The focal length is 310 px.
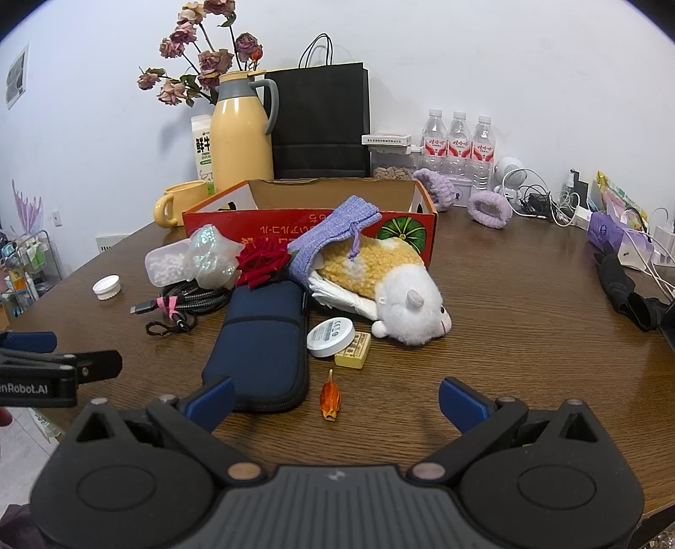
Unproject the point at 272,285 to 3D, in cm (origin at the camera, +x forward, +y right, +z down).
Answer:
(27.9, -5.9, -1.7)

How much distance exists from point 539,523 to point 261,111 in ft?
2.358

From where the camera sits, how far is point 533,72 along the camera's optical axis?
520 millimetres

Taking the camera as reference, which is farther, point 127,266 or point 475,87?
point 475,87

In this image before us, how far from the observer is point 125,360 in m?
0.237

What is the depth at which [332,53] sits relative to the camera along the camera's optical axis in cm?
62.0

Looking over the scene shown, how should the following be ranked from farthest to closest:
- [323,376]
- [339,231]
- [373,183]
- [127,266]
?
[373,183] > [127,266] > [339,231] > [323,376]

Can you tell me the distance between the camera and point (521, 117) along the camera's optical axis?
1.975ft

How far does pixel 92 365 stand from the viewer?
144 mm

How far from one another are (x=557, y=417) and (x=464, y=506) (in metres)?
0.047

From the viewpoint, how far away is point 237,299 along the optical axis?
26.2cm

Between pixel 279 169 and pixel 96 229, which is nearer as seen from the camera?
pixel 279 169

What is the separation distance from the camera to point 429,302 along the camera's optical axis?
23.3 centimetres

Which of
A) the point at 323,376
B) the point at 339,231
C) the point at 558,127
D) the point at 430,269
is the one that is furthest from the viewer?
the point at 558,127

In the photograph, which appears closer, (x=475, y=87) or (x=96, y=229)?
(x=475, y=87)

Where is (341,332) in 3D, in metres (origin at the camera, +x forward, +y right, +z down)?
(0.236, 0.002, 0.021)

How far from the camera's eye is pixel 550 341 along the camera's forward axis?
0.814ft

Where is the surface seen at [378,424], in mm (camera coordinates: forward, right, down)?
(189, 26, 76)

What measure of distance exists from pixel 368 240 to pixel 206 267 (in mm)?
151

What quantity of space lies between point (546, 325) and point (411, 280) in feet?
0.529

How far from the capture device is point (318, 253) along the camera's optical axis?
0.266 meters

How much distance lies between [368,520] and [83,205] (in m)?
1.613

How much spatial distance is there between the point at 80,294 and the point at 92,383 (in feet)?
0.747
